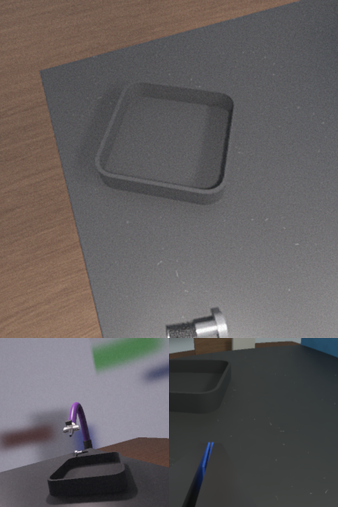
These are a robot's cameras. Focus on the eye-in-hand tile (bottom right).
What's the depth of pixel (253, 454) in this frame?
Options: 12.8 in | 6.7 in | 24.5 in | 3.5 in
12.8 in
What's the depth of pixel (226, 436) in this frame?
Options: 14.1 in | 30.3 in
14.1 in
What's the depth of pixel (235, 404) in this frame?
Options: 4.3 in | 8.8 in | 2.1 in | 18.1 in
18.1 in
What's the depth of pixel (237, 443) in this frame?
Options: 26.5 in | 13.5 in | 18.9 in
13.5 in
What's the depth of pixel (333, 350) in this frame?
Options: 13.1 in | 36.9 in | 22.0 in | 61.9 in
36.9 in
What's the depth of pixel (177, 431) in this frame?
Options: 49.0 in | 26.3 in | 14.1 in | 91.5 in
14.1 in
